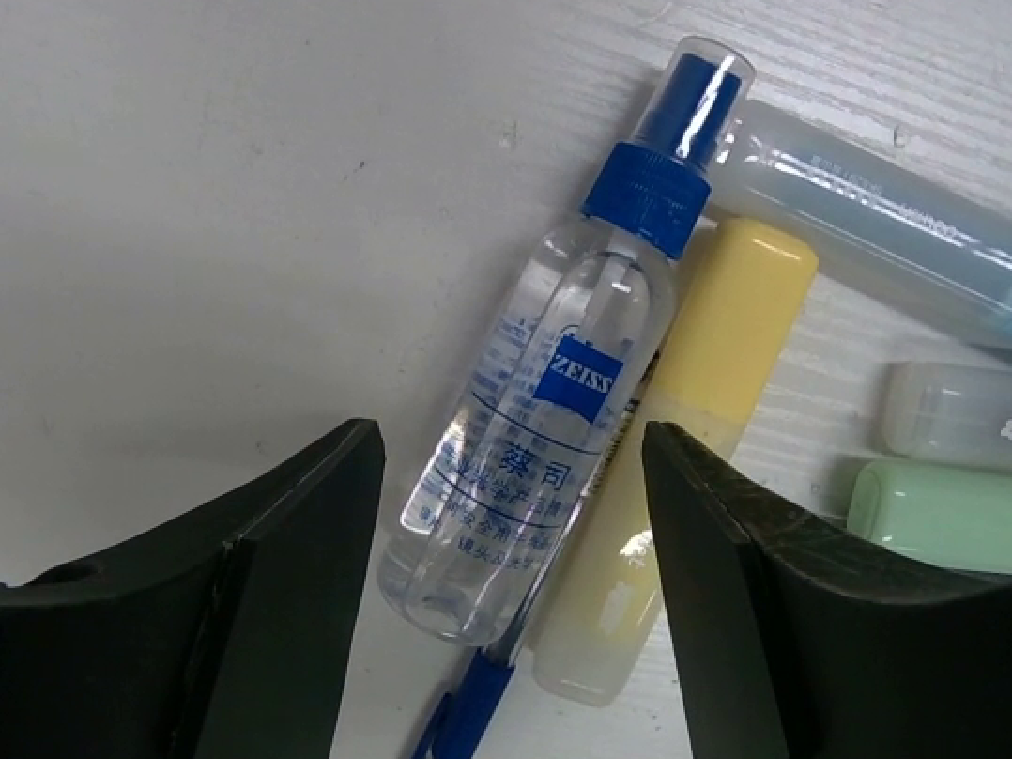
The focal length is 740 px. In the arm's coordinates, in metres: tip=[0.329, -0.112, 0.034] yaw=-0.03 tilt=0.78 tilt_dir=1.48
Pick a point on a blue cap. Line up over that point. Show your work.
Blue cap: pixel (652, 188)
Going straight down, the gripper lands at: (509, 438)
Error right in the picture: about 0.029 m
Error up in the picture: about 0.049 m
Picture right, in the arm's axes = (cos(yaw), sin(yaw)) = (cos(-0.03), sin(-0.03)) = (1.000, -0.030)
Picture up, in the arm's axes = (-sin(yaw), cos(yaw)) = (0.030, 1.000)
Move = error right * picture right + error up * picture up = 0.029 * (1.000, -0.030) + 0.049 * (0.030, 1.000) = (0.030, 0.048) m
Target = tip + move = (0.329, -0.112) + (0.030, 0.048) = (0.359, -0.064) m
Distance to move = sqrt(0.030^2 + 0.048^2) = 0.057 m
Lined up before moving (within 0.02 m)? 0.057 >= 0.02, so no
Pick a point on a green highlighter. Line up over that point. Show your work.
Green highlighter: pixel (952, 517)
Going straight down, the gripper lands at: (509, 438)
Error right in the picture: about 0.101 m
Error up in the picture: about -0.022 m
Picture right, in the arm's axes = (cos(yaw), sin(yaw)) = (cos(-0.03), sin(-0.03)) = (1.000, -0.030)
Picture up, in the arm's axes = (-sin(yaw), cos(yaw)) = (0.030, 1.000)
Move = error right * picture right + error up * picture up = 0.101 * (1.000, -0.030) + (-0.022) * (0.030, 1.000) = (0.100, -0.025) m
Target = tip + move = (0.329, -0.112) + (0.100, -0.025) = (0.429, -0.137) m
Distance to move = sqrt(0.100^2 + (-0.025)^2) = 0.103 m
Lined up before moving (within 0.02 m)? 0.103 >= 0.02, so no
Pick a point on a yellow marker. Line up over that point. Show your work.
Yellow marker: pixel (751, 280)
Going straight down, the gripper lands at: (509, 438)
Error right in the picture: about 0.051 m
Error up in the picture: about 0.031 m
Picture right, in the arm's axes = (cos(yaw), sin(yaw)) = (cos(-0.03), sin(-0.03)) = (1.000, -0.030)
Picture up, in the arm's axes = (-sin(yaw), cos(yaw)) = (0.030, 1.000)
Move = error right * picture right + error up * picture up = 0.051 * (1.000, -0.030) + 0.031 * (0.030, 1.000) = (0.052, 0.029) m
Target = tip + move = (0.329, -0.112) + (0.052, 0.029) = (0.381, -0.083) m
Distance to move = sqrt(0.052^2 + 0.029^2) = 0.060 m
Lined up before moving (within 0.02 m)? 0.060 >= 0.02, so no
